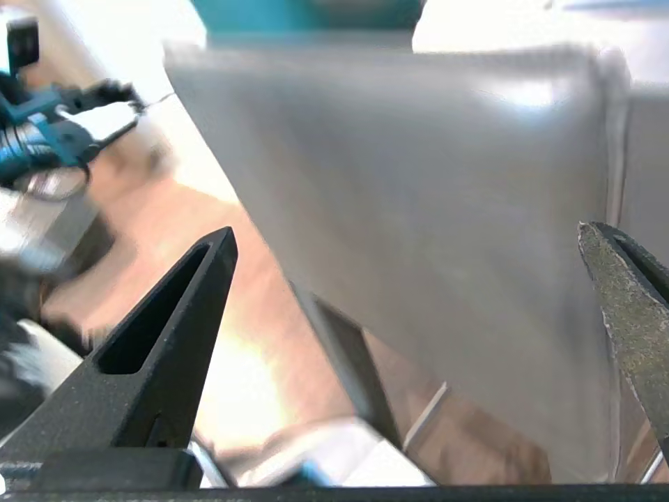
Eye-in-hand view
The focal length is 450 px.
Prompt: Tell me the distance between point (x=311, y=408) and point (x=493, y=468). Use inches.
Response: About 16.5 inches.

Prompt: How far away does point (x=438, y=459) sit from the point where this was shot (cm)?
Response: About 81.4 centimeters.

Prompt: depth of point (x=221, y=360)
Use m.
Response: About 1.250 meters.

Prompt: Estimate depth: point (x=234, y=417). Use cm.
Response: About 109.6 centimeters.

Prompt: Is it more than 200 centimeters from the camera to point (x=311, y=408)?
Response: No.

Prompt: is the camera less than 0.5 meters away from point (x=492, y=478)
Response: No.

